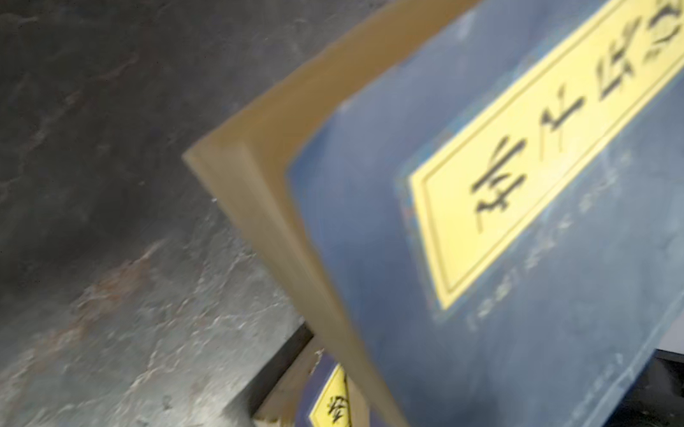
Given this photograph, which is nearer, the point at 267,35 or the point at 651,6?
the point at 651,6

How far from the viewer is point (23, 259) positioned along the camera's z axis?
134 mm

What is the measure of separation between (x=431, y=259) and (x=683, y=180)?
9.5 centimetres

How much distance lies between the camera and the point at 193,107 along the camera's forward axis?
7.49 inches

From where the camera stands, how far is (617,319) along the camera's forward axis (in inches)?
4.45

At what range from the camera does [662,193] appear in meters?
0.11

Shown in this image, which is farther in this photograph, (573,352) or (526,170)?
(573,352)

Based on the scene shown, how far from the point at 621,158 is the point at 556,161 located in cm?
2.6

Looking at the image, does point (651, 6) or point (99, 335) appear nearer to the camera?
point (651, 6)

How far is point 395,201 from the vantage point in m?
0.06

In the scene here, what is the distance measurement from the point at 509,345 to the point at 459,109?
0.05 meters

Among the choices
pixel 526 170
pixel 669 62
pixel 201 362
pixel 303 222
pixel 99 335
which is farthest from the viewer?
pixel 201 362

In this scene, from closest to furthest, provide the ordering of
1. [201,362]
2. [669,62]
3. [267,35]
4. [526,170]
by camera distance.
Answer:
[526,170]
[669,62]
[201,362]
[267,35]

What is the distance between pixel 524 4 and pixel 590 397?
0.10 metres

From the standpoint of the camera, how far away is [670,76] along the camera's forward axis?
100mm

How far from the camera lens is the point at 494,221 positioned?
7.7cm

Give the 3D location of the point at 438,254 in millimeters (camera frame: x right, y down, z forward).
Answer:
(16, 6, 70)

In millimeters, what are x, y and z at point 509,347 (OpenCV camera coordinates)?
(35, 26, 87)

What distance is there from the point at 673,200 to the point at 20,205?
192 millimetres

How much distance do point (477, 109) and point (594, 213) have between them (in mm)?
49

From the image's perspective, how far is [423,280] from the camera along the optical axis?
6.9cm

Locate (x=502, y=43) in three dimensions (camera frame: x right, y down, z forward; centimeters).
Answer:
(2.4, -2.4, 6.6)

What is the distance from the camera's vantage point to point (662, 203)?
114 mm
